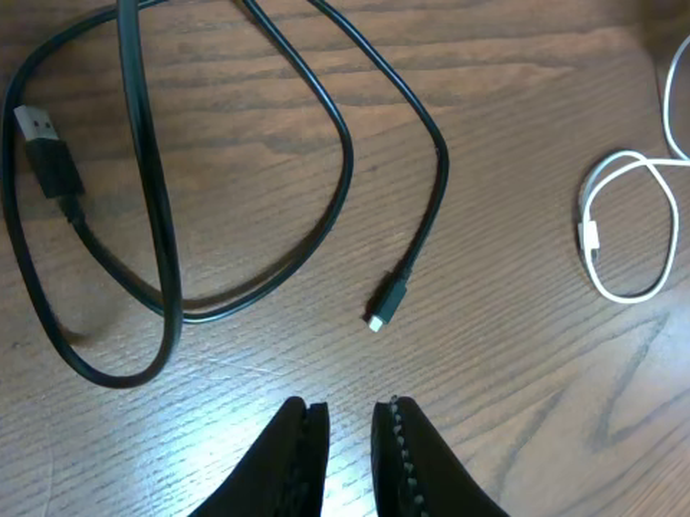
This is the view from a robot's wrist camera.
Query: How long is the USB plug at [43, 144] physically?
Options: 0.033 metres | 0.048 metres | 0.070 metres | 0.103 metres
Result: 0.033 metres
Query: Of the two, the USB plug at [43, 144] and the small plug at [377, 312], which one is farther back?
Options: the USB plug | the small plug
Result: the small plug
